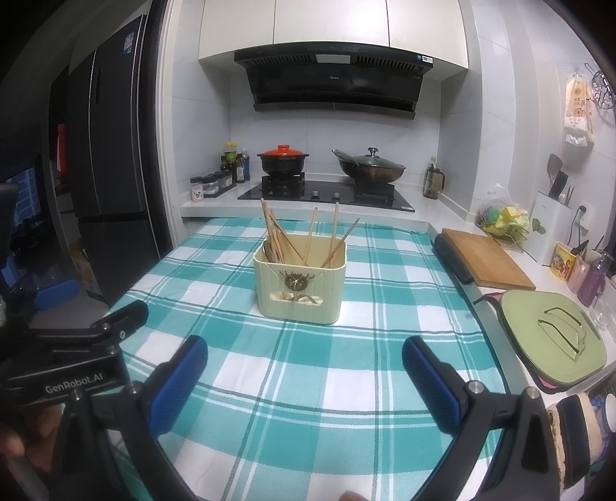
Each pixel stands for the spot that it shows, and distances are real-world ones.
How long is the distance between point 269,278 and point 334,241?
15.7 centimetres

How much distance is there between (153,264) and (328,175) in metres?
1.09

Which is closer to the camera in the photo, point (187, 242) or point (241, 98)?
point (187, 242)

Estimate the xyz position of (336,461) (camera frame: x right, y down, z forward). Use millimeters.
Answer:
(41, 243, 220)

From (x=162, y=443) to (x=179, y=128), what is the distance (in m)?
1.07

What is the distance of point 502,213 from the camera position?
619 millimetres

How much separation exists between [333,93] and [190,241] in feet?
3.24

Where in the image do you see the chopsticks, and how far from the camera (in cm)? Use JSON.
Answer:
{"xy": [270, 230], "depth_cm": 47.9}

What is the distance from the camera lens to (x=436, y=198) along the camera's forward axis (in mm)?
1132

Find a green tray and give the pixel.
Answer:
(551, 338)

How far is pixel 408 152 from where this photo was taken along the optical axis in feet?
3.81

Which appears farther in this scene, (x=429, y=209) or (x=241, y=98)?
(x=241, y=98)

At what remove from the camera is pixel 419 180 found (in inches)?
48.48

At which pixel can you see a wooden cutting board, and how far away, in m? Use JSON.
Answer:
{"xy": [484, 258], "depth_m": 0.508}

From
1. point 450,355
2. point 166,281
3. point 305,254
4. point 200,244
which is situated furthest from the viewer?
point 200,244

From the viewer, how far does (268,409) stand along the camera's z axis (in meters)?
0.29

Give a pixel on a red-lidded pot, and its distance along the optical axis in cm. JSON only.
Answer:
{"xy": [282, 160], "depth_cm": 99.0}

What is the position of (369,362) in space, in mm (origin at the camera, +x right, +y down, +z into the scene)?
(110, 159, 360)

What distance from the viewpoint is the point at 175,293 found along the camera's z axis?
1.652ft

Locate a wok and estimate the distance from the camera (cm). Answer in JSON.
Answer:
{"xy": [370, 167], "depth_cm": 89.1}

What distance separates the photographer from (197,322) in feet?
1.41

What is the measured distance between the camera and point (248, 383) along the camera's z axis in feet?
1.06
